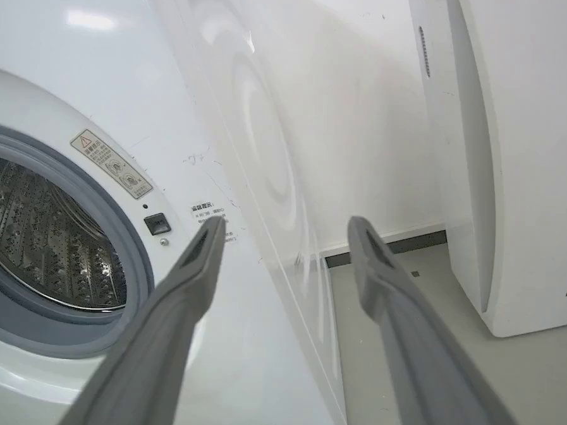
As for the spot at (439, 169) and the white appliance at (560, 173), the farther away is the spot at (439, 169).
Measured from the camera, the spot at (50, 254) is 573 millimeters away.
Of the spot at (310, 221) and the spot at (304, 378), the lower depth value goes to the spot at (304, 378).
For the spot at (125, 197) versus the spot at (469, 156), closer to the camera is the spot at (125, 197).
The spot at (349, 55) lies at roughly 681 millimeters from the camera.
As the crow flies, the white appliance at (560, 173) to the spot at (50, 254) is 840 millimeters.
